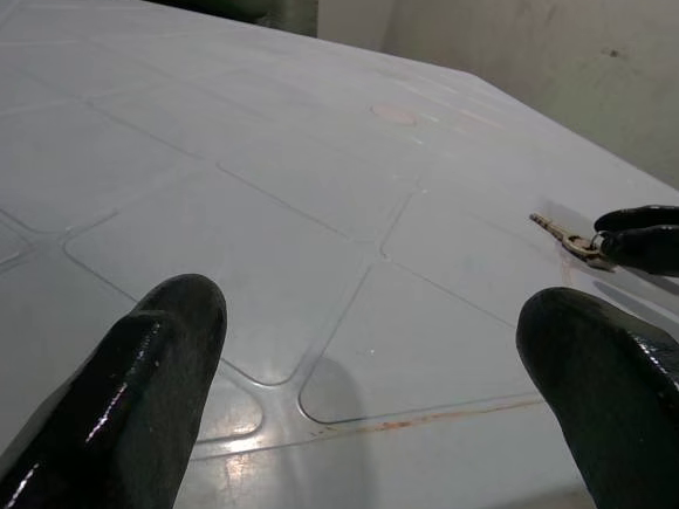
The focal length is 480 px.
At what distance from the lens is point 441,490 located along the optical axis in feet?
0.443

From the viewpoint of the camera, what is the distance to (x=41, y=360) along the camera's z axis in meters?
0.135

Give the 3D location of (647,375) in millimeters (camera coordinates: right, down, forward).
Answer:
(43, 17, 66)

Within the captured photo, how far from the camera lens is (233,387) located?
0.146 metres

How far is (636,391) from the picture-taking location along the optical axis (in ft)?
0.221

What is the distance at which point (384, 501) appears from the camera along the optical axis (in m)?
0.127

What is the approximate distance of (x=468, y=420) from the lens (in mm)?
162

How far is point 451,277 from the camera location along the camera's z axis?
0.798 ft

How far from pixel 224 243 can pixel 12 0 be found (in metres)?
0.444

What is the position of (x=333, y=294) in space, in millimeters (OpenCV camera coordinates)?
(-3, 17, 202)

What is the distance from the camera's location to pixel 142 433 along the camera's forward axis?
63 mm

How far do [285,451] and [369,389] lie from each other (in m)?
0.040

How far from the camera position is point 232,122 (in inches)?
13.70

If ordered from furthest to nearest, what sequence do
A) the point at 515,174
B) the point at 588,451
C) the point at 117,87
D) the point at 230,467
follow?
the point at 515,174 → the point at 117,87 → the point at 230,467 → the point at 588,451

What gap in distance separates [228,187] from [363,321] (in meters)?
0.115

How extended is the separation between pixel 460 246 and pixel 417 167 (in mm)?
116

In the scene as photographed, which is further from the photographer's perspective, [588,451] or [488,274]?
[488,274]

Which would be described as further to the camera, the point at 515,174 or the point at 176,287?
the point at 515,174

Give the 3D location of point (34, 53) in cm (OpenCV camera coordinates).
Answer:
(-22.9, -15.1, 35.8)

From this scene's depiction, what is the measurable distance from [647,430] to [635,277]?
0.285 metres

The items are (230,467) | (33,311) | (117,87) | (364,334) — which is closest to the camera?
(230,467)

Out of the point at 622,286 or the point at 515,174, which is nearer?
the point at 622,286

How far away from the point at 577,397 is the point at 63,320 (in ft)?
0.480
